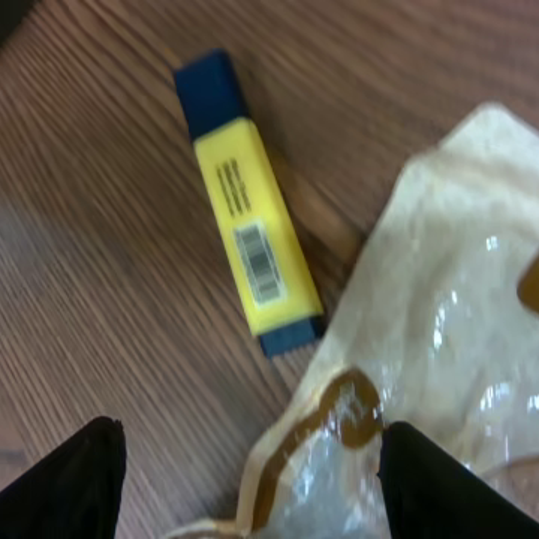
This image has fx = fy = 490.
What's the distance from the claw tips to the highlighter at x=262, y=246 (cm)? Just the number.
8.2
